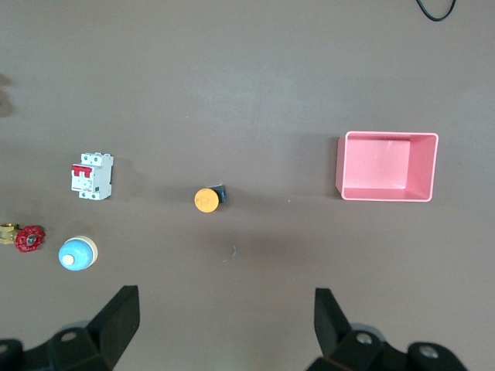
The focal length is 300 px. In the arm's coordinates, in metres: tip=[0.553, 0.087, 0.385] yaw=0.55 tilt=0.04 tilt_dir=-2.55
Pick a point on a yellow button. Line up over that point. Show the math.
Yellow button: pixel (206, 201)
Where the gripper would land: (249, 193)
Error right in the picture ≈ -0.065 m
Error up in the picture ≈ 0.001 m
Picture right, in the arm's axes = (cos(yaw), sin(yaw)) = (cos(0.55), sin(0.55)) = (0.853, 0.523)
Picture up, in the arm's axes = (-sin(yaw), cos(yaw)) = (-0.523, 0.853)
Move = error right * picture right + error up * picture up = -0.065 * (0.853, 0.523) + 0.001 * (-0.523, 0.853) = (-0.056, -0.033) m
New position = tip + move = (0.553, 0.087) + (-0.056, -0.033) = (0.497, 0.054) m
Distance to move = sqrt((-0.056)^2 + (-0.033)^2) = 0.065 m
Lined up to begin with (within 0.02 m)? 0.065 >= 0.02, so no
